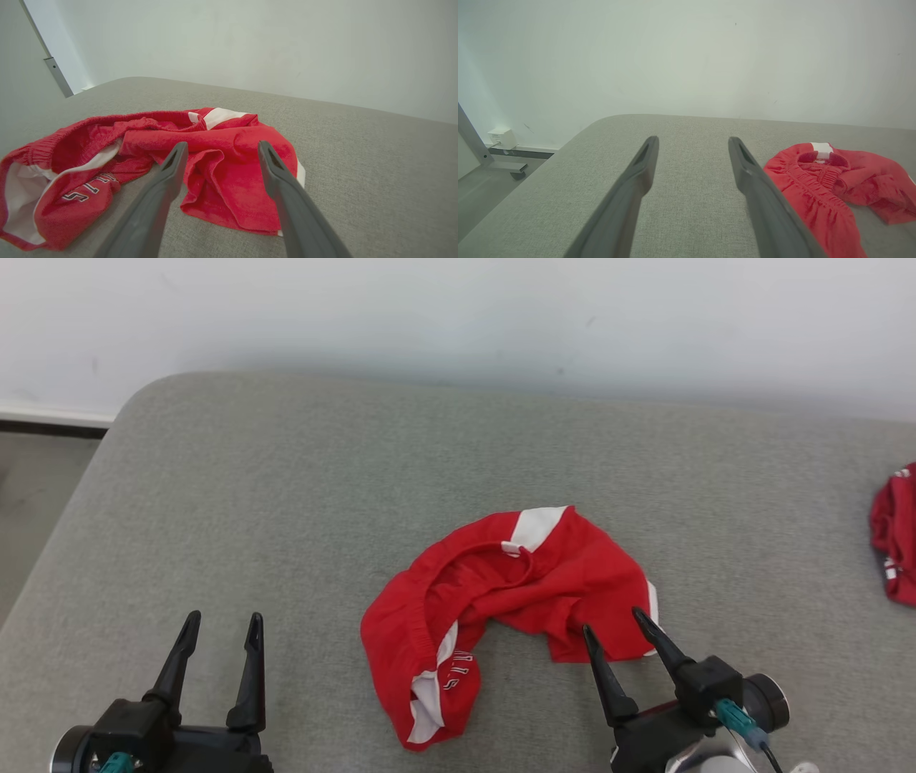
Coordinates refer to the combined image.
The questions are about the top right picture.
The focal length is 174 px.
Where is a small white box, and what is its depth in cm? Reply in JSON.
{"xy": [501, 138], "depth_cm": 76.8}
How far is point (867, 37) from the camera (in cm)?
50.9
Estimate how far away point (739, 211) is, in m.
0.22
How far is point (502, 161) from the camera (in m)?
0.78
